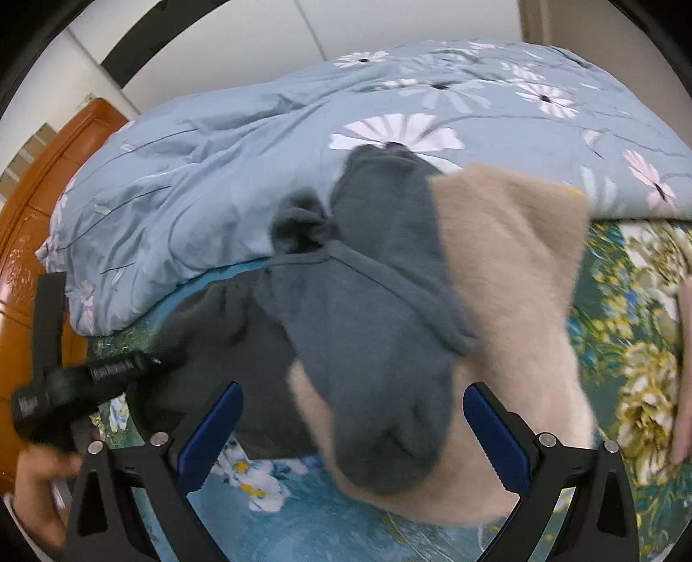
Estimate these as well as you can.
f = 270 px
Give the pixel coordinates of a blue-grey garment. Answer: column 367, row 324
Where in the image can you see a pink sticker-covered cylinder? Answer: No pink sticker-covered cylinder in view
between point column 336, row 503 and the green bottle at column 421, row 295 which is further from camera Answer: Not in view
